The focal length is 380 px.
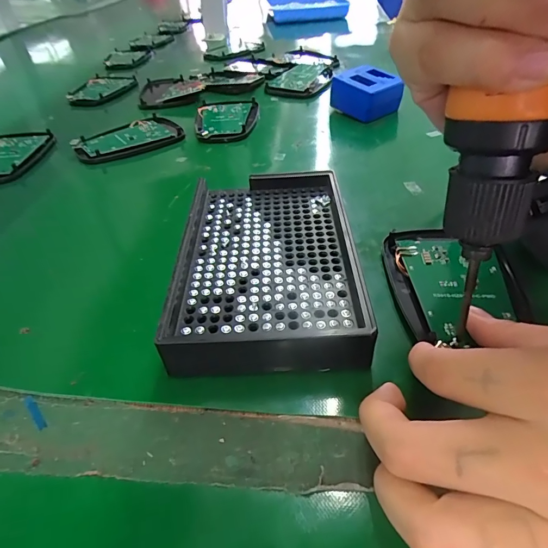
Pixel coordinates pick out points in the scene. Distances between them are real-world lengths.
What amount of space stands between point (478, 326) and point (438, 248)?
0.064m

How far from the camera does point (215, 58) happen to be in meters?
0.571

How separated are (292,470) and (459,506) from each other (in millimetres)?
56

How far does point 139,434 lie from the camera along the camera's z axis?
0.150m

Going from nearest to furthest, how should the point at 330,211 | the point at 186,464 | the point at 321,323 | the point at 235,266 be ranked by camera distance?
1. the point at 186,464
2. the point at 321,323
3. the point at 235,266
4. the point at 330,211

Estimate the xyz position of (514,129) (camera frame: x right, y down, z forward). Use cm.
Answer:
(6.9, -4.2, 10.9)

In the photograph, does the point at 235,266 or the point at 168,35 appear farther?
the point at 168,35

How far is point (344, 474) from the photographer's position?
0.133 metres

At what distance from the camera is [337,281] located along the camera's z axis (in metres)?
0.187

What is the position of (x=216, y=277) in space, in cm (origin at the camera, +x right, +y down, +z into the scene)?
(-2.9, 0.2, 19.5)

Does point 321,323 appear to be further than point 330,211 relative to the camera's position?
No

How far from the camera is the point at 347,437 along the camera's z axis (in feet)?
0.471

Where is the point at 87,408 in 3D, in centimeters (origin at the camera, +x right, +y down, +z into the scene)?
(-7.8, 5.7, 15.9)

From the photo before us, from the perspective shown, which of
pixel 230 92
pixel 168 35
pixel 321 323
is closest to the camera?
pixel 321 323

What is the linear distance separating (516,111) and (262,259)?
12.8 cm

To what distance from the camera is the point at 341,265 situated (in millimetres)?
195

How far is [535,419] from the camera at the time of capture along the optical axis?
98 mm

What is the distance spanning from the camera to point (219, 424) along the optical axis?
15.1 cm

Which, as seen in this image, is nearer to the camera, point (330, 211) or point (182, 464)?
point (182, 464)

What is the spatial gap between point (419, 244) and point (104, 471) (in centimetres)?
18.7

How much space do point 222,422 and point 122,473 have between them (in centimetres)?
4.0

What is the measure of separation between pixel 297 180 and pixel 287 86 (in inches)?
9.96

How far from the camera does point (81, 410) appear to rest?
0.159m
